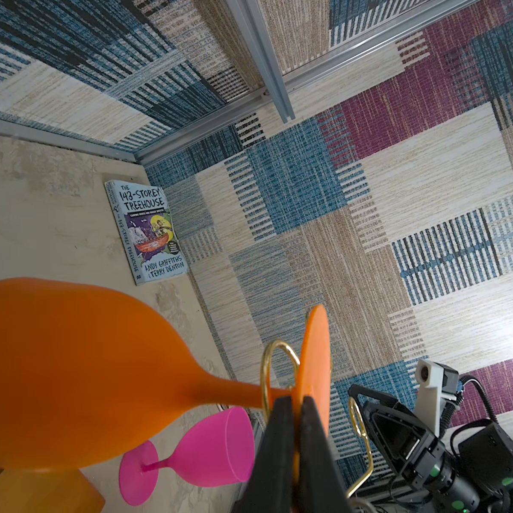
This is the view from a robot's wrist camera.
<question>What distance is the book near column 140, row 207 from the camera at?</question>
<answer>around 60 centimetres</answer>
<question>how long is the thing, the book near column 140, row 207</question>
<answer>around 20 centimetres</answer>
